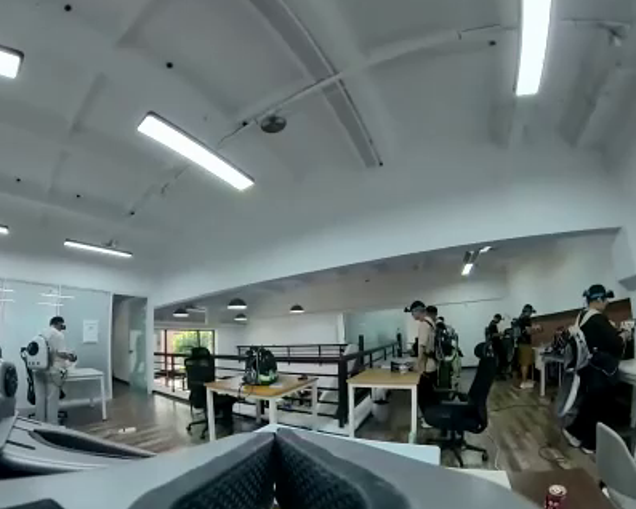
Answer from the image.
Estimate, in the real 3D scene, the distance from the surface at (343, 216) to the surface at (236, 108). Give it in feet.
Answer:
I get 6.1 feet.
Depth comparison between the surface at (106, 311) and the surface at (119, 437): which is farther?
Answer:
Probably the surface at (106, 311).
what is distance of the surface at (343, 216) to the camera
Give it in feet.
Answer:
Around 11.1 feet.
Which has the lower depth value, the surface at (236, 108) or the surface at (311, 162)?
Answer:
The closer one is the surface at (236, 108).
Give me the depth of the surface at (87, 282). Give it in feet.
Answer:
Around 12.3 feet.
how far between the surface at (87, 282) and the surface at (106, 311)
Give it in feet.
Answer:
About 2.5 feet.
